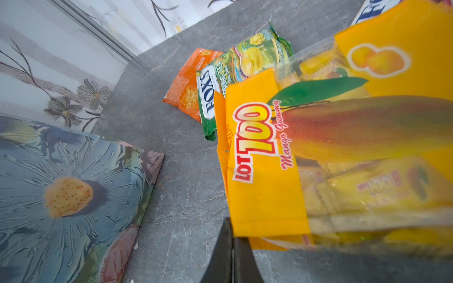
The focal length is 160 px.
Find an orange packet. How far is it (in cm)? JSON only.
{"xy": [181, 96], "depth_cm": 29.3}
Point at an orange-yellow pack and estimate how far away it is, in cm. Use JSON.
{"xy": [293, 150], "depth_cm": 9.3}
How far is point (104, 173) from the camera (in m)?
0.19
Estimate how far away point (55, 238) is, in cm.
14.9
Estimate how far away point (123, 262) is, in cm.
22.6
